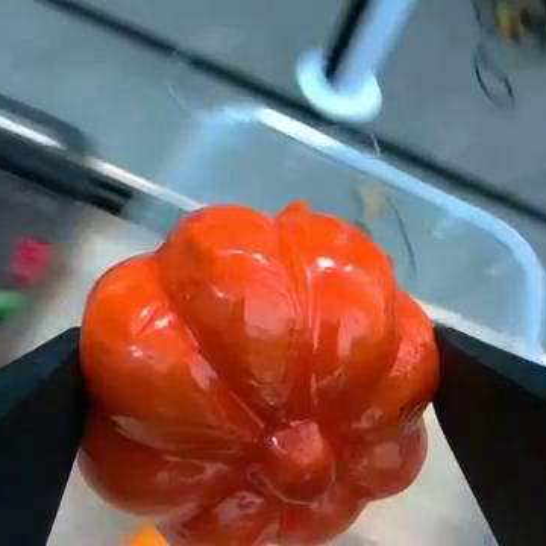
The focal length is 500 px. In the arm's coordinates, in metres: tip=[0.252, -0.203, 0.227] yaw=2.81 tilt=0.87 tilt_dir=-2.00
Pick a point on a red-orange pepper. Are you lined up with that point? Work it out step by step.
Red-orange pepper: pixel (258, 357)
Spot straight below the gripper: (273, 354)
Offset right in the image ~ -0.008 m
Offset up in the image ~ -0.011 m
Image right, in the arm's axes = (cos(yaw), sin(yaw)) = (cos(2.81), sin(2.81)) = (-0.946, 0.326)
Image up, in the arm's axes = (-sin(yaw), cos(yaw)) = (-0.326, -0.946)
Move = offset right * image right + offset up * image up = -0.008 * (-0.946, 0.326) + (-0.011) * (-0.326, -0.946) = (0.011, 0.008) m
Target = tip + move = (0.252, -0.203) + (0.011, 0.008) = (0.263, -0.195) m
Distance to move = sqrt(0.011**2 + 0.008**2) = 0.014 m
Lined up (within 0.02 m)? 0.014 < 0.02, so yes
